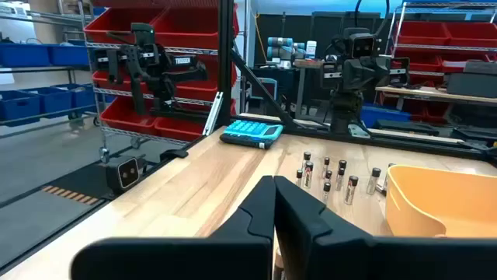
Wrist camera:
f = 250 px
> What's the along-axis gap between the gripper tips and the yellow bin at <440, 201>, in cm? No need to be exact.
23 centimetres in the pointing direction.
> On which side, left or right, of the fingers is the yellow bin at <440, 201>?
Right for the yellow bin at <440, 201>.
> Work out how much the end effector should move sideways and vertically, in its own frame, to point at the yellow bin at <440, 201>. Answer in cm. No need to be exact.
It's 28 centimetres to the right and 17 centimetres down in the gripper's frame.
